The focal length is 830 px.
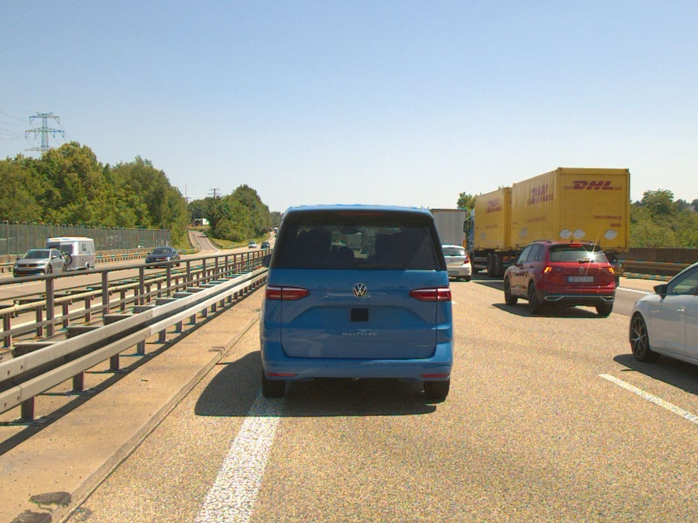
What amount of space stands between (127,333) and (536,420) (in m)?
4.12

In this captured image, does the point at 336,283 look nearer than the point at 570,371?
Yes

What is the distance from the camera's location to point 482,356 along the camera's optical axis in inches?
450

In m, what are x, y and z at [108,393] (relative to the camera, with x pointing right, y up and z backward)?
(-2.31, -1.21, -8.04)

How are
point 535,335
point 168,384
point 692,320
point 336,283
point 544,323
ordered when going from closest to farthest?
point 336,283 → point 168,384 → point 692,320 → point 535,335 → point 544,323

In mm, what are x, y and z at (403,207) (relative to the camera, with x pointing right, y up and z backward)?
(514, 488, -7849)

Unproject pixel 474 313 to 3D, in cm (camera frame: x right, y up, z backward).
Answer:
(280, -110, -1857)

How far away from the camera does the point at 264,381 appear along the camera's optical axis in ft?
30.4

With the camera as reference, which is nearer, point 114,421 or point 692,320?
point 114,421

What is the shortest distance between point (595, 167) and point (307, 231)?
22.7m

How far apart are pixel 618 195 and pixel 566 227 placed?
2070mm

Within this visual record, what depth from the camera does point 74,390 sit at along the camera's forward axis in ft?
26.9

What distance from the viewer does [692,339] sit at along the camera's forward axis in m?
9.88

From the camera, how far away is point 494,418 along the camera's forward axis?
7434mm

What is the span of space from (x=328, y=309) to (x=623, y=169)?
2312 centimetres

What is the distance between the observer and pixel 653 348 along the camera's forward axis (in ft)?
36.6

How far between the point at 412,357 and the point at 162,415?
2.28 meters

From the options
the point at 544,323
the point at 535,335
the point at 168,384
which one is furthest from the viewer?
the point at 544,323

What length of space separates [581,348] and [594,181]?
56.8 feet

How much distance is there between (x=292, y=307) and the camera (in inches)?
304

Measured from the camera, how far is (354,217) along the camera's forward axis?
25.4 ft

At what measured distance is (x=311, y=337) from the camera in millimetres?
7694

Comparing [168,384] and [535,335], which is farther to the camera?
[535,335]
